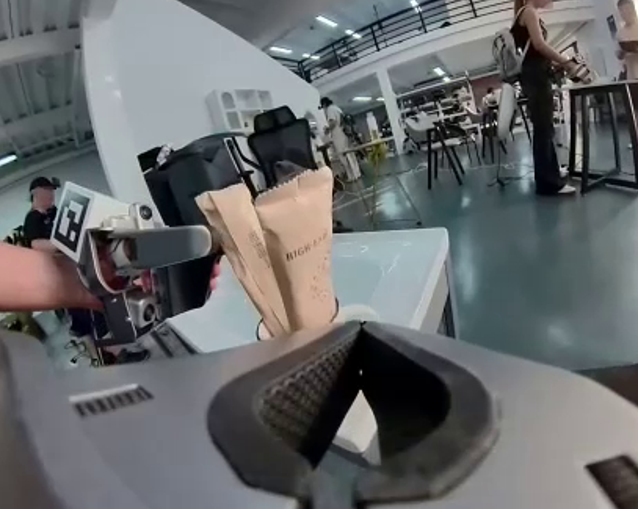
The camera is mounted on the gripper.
Prompt: How far back is the surface at (x=488, y=50) relative to the surface at (x=207, y=245), as seen by the camera in feet? Digits only.
Response: 10.0

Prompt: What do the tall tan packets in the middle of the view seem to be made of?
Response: They seem to be made of brown paper.

Prompt: Give an estimate of the distance between the surface at (x=424, y=30) and the spot at pixel (x=284, y=246). (in feet) Digits only.
Response: 21.0

Prompt: Estimate depth: the surface at (x=275, y=148). (in feet) Digits only.
Response: 5.8

Prompt: Which has more distance from the camera: the spot at pixel (x=284, y=246) or the surface at (x=195, y=119)?
Response: surface at (x=195, y=119)

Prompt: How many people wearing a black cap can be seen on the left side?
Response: There is one person wearing a black cap.

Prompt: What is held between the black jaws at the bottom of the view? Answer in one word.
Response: Nothing

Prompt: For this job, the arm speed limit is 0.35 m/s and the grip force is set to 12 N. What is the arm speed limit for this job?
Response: 0.35 m/s

